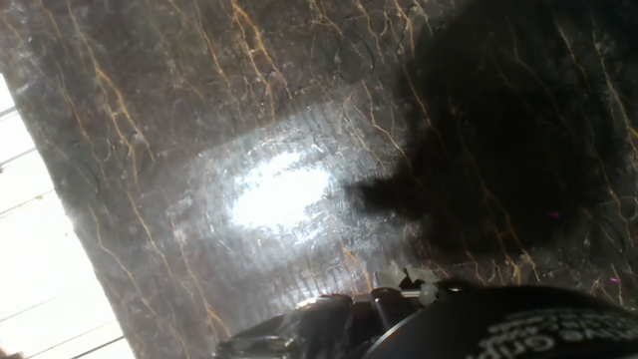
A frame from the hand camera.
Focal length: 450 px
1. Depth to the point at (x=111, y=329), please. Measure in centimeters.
about 45.0 cm
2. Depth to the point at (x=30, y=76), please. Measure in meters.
about 0.440 m
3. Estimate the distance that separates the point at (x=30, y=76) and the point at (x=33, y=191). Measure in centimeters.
about 11.3 cm
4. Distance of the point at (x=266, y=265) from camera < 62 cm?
yes
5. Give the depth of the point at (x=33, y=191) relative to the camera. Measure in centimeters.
about 44.6 cm
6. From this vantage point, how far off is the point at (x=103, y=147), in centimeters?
about 44.2 cm
